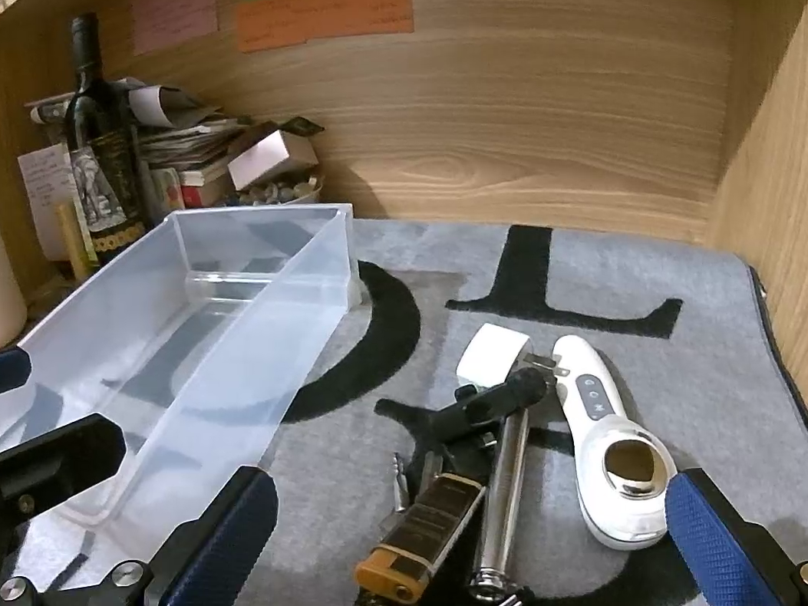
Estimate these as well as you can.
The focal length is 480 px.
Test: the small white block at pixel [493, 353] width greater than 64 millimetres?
No

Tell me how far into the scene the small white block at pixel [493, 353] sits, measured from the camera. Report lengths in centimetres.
Around 25 centimetres

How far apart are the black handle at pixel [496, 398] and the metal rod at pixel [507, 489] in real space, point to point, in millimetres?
Around 49 millimetres

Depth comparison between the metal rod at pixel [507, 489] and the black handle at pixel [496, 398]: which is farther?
The black handle

